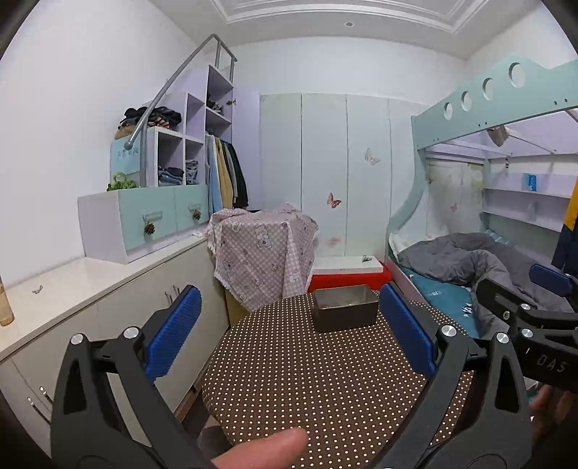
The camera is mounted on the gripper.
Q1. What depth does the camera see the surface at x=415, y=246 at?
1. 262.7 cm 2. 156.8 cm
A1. 2. 156.8 cm

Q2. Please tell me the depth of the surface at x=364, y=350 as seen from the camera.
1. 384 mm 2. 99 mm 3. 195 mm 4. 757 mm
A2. 1. 384 mm

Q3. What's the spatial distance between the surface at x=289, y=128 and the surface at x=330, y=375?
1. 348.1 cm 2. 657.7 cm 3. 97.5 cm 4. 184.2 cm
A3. 4. 184.2 cm

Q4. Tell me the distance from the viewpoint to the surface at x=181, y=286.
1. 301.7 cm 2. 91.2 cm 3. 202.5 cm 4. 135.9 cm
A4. 2. 91.2 cm

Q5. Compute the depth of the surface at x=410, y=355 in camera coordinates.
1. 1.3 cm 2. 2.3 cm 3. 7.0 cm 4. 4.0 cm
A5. 3. 7.0 cm

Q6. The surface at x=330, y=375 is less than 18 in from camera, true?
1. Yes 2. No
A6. 1. Yes

